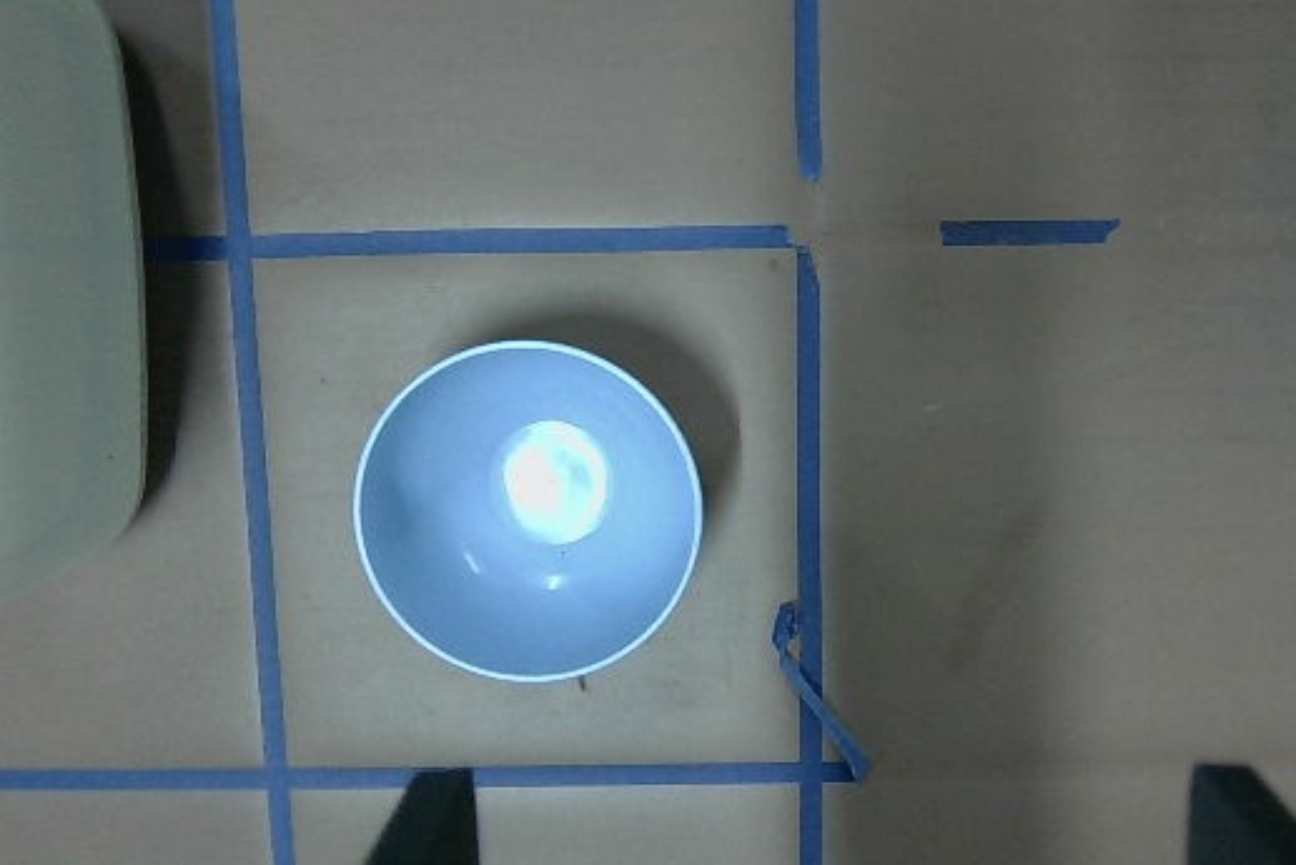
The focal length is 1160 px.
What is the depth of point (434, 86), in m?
0.48
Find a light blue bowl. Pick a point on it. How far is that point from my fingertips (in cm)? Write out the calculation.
Where the fingertips would meet: at (838, 779), depth ≈ 16.0 cm
Light blue bowl: at (527, 497), depth ≈ 50.0 cm
Forward = object depth - fingertip depth = 50.0 - 16.0 = 34.0 cm
Right of the fingertips ≈ -10.9 cm
Down from the fingertips ≈ 0.2 cm
Straight-line distance = √(forward² + right² + down²) = √(34.0² + (-10.9)² + 0.2²) = 35.7 cm
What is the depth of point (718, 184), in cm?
48.4
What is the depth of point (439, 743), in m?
0.52
